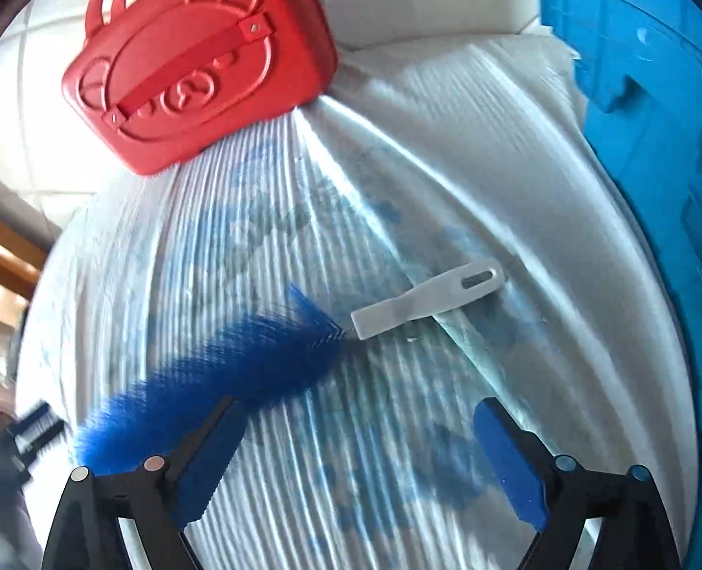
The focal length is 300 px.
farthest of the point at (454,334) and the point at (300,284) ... The point at (300,284)
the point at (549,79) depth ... 181 mm
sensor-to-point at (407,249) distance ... 139 mm
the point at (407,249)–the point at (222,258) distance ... 104 mm
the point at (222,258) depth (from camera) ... 166 mm
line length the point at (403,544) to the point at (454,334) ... 88 mm
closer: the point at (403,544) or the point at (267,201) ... The point at (403,544)
